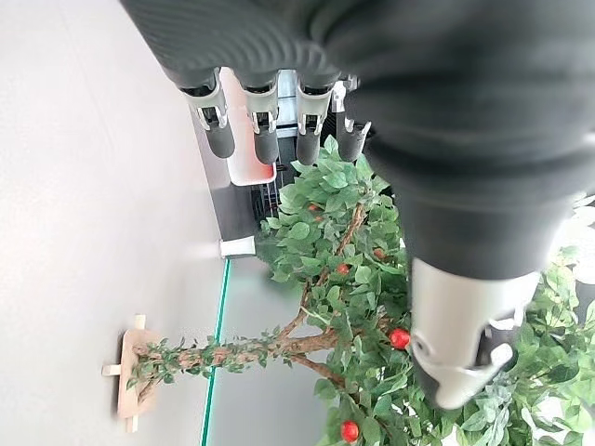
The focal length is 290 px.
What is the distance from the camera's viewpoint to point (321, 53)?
75 mm

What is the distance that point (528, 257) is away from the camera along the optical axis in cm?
6.7

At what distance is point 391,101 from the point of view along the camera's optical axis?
60 millimetres

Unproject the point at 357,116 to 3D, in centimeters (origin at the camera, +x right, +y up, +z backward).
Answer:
(1.3, 3.0, -7.1)

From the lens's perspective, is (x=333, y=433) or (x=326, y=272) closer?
(x=333, y=433)

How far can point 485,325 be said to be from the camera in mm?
78

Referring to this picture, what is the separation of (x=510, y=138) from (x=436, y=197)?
0.056 feet

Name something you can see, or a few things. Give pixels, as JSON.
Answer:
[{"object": "artificial tree", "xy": [335, 308]}]

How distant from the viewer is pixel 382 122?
0.213 ft

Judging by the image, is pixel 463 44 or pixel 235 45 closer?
pixel 463 44

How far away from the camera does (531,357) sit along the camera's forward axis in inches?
19.18

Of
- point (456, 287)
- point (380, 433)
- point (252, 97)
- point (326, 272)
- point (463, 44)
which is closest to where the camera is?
point (463, 44)

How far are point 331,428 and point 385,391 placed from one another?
122 millimetres

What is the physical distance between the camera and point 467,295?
75 mm

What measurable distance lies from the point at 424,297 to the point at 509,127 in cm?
4.9

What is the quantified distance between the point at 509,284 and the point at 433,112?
1.79 inches

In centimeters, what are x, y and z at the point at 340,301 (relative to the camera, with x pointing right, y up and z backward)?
(8.1, -13.6, -63.6)

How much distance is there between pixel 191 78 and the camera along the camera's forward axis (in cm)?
10.3
